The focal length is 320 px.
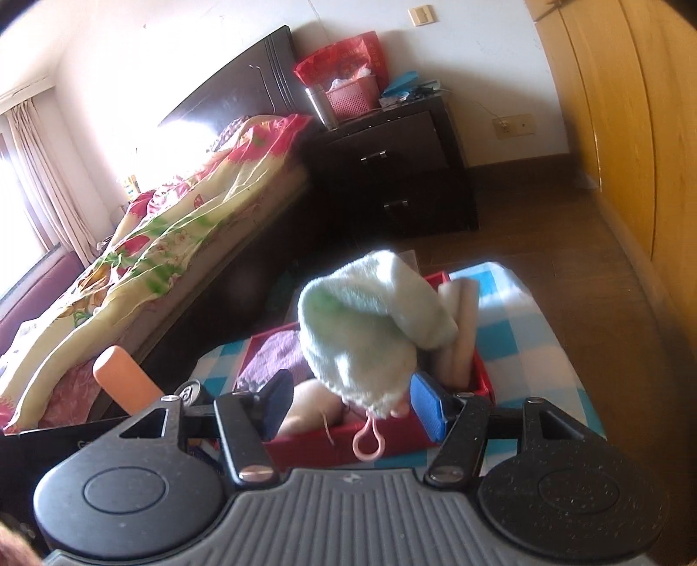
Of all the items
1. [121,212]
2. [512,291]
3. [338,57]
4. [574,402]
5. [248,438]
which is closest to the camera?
[248,438]

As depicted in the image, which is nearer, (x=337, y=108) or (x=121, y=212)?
(x=337, y=108)

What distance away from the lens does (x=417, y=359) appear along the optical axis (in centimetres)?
29.1

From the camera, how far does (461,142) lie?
3.884 feet

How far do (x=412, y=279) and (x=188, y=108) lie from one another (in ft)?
5.961

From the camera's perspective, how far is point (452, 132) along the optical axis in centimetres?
85.3

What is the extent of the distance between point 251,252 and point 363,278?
69.3 centimetres

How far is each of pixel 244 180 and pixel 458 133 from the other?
0.872 m

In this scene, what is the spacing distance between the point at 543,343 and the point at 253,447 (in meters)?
0.344

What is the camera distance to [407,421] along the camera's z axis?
25.0 centimetres

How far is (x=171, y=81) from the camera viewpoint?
1.357m

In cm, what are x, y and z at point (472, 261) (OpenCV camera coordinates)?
(36.0, -11.9, 92.0)

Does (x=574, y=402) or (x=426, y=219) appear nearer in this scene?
(x=574, y=402)

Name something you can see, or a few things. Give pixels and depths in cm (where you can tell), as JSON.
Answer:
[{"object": "pink ring", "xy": [367, 442]}, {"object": "red box", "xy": [392, 444], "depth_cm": 27.4}]

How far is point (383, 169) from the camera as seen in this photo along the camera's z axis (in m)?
1.015

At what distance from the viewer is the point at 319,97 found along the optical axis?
3.252 feet

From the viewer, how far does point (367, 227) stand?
3.937 ft

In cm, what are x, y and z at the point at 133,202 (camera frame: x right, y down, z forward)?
(-120.3, -54.7, 143.7)
